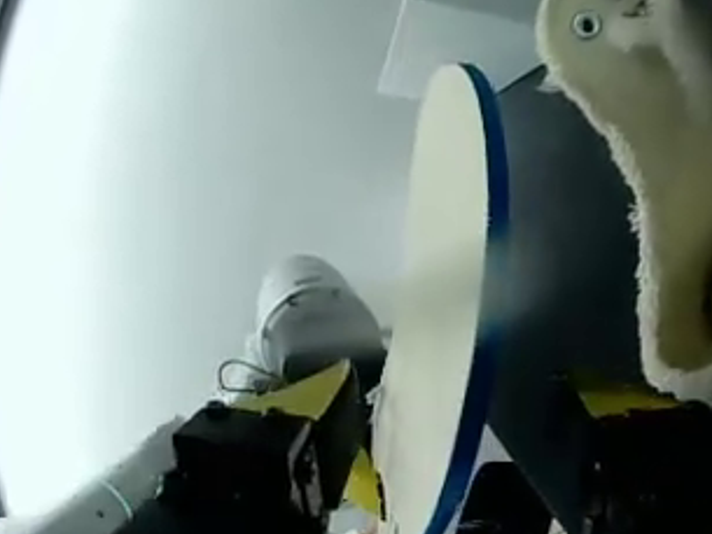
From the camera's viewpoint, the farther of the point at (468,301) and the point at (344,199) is the point at (344,199).
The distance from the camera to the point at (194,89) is 151 centimetres.
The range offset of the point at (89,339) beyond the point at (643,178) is 142 centimetres.
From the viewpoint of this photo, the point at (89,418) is 159 centimetres away.
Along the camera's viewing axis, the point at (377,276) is 156 centimetres out.
